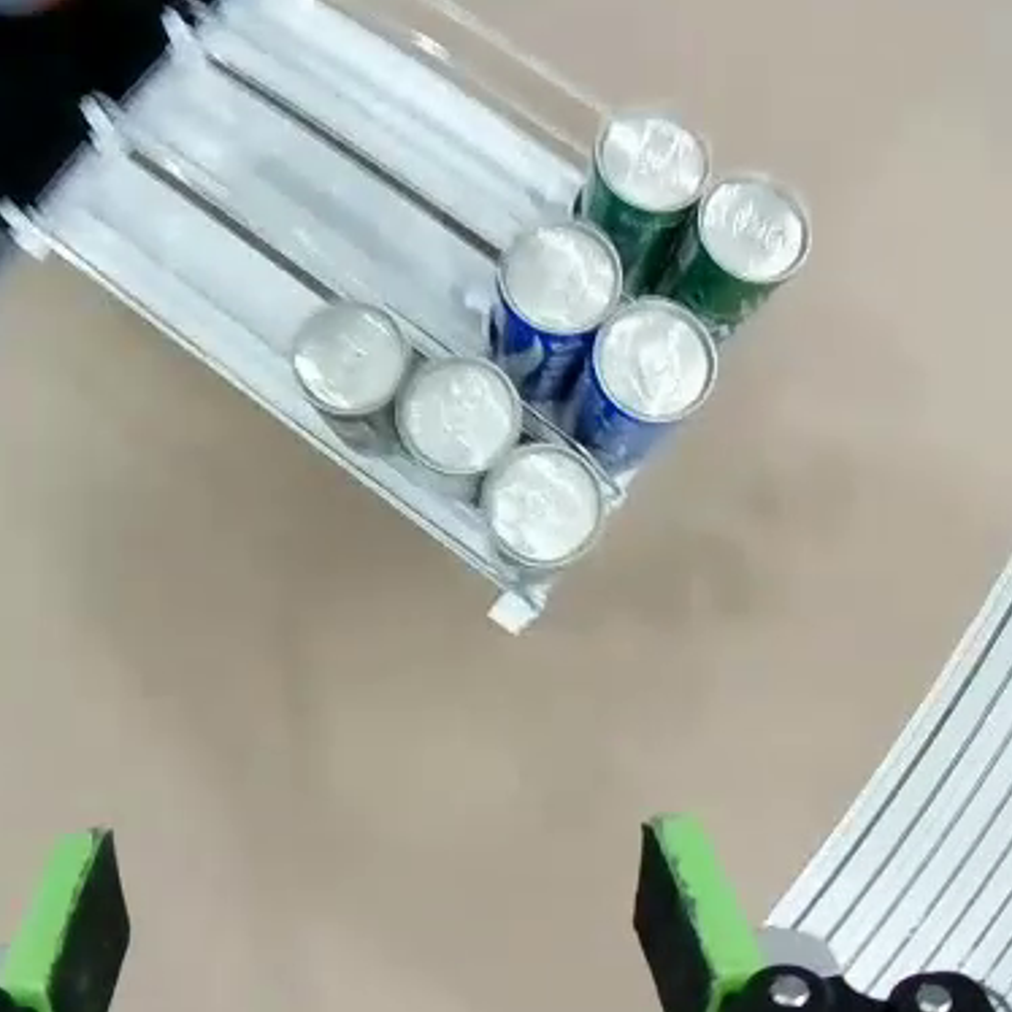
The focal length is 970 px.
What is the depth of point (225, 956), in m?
0.528
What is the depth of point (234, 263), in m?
0.545
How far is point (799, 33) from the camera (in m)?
0.532
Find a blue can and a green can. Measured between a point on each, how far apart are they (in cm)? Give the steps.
Blue can: pixel (561, 274), depth ≈ 39.2 cm
Green can: pixel (653, 163), depth ≈ 39.1 cm
Difference across the image ≈ 6.8 cm
Depth difference = 39.2 - 39.1 = 0.1 cm
Distance = √(difference across the image² + depth difference²) = √(6.8² + 0.1²) = 6.8 cm
